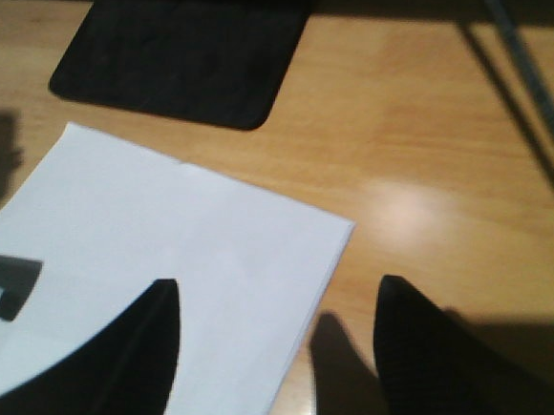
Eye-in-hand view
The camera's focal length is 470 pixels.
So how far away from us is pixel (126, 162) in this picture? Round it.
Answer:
The depth is 29 cm.
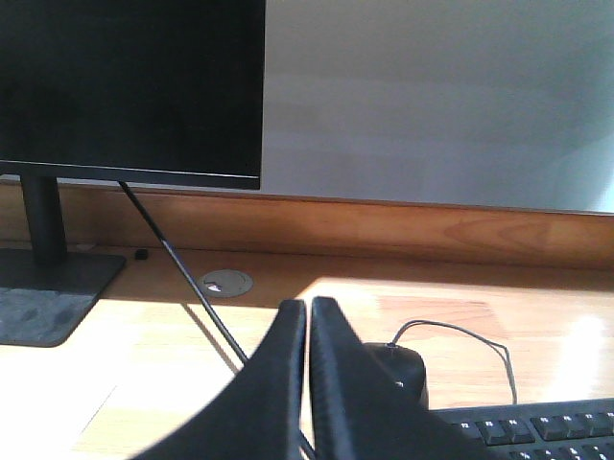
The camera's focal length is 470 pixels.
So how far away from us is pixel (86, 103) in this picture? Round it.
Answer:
The depth is 42 cm.
